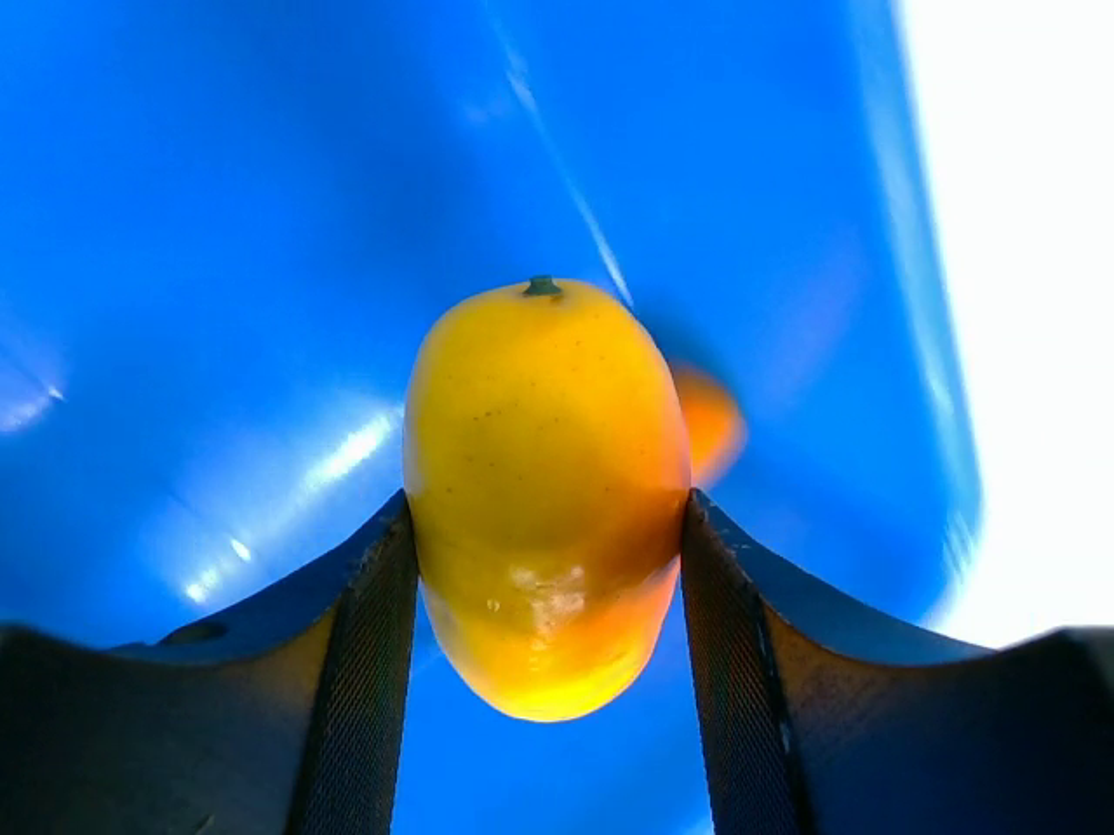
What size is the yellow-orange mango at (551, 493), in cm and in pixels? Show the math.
Physical span ≈ 8.6 cm
Edge pixels: (514, 285), (590, 710)
Span in the image = √((590 − 514)² + (710 − 285)²) = 432 px
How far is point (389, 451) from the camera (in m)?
0.253
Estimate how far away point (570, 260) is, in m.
0.258
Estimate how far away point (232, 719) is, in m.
0.057
